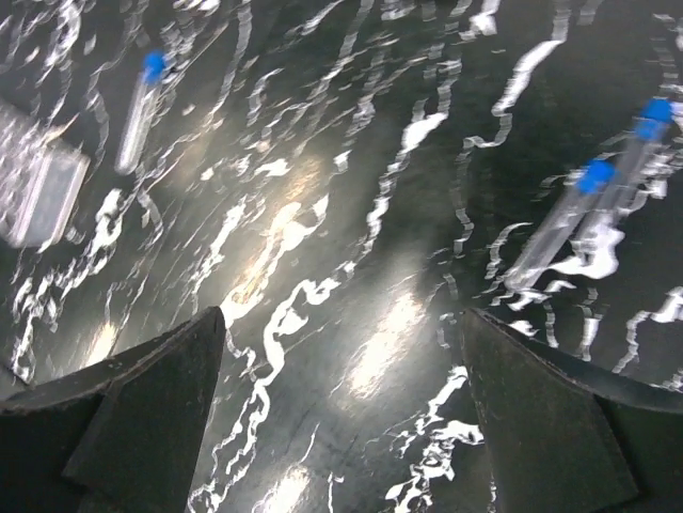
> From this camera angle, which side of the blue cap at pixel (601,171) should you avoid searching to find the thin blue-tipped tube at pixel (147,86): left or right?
right
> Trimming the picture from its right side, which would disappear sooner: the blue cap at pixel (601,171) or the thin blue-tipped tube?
the blue cap
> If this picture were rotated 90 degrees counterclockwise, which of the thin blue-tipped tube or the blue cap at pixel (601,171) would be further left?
the thin blue-tipped tube
